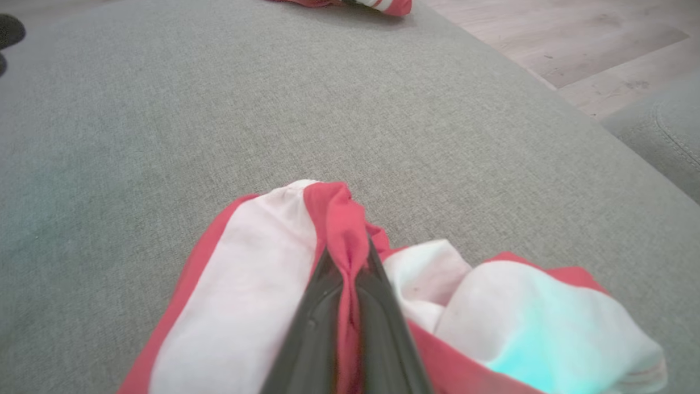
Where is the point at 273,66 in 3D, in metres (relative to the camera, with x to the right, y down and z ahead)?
(-0.063, -0.106, 0.234)

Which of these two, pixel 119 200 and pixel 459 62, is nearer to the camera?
pixel 119 200

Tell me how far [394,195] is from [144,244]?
0.460ft

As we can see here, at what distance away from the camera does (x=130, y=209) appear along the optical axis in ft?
0.517

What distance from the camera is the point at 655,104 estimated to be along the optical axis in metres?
0.361

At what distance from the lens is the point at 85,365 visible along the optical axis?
116mm

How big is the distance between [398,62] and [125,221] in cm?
23.4

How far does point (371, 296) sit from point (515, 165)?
0.535 ft

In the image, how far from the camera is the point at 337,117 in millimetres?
201

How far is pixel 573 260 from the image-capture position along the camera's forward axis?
0.486 ft

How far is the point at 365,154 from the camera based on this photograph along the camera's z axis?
0.182 meters

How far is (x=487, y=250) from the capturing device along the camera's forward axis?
14.7cm

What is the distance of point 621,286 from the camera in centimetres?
14.2

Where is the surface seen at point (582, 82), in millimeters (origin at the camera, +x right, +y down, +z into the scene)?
(818, -405, 998)

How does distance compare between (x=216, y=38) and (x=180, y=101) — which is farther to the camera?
(x=216, y=38)

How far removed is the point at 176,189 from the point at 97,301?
7.0cm

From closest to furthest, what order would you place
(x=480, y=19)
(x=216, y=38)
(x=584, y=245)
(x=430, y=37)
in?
(x=584, y=245)
(x=216, y=38)
(x=430, y=37)
(x=480, y=19)

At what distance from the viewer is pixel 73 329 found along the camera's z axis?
12.4cm

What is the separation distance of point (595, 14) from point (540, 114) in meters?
1.750

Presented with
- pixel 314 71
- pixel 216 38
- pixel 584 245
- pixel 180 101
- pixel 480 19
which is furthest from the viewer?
pixel 480 19

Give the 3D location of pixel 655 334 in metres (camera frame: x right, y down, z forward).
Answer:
(0.152, 0.068, 0.128)

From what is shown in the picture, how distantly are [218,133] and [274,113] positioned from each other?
4.0 cm

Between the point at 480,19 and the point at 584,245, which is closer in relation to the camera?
the point at 584,245
